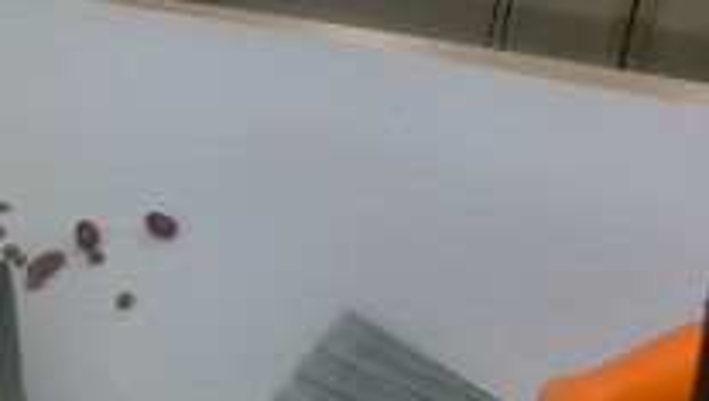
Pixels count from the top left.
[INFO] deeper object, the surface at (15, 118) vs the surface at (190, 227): the surface at (15, 118)
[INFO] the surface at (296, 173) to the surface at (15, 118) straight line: 152 millimetres
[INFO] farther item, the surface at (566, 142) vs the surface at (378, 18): the surface at (378, 18)
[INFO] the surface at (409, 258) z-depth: 259 millimetres
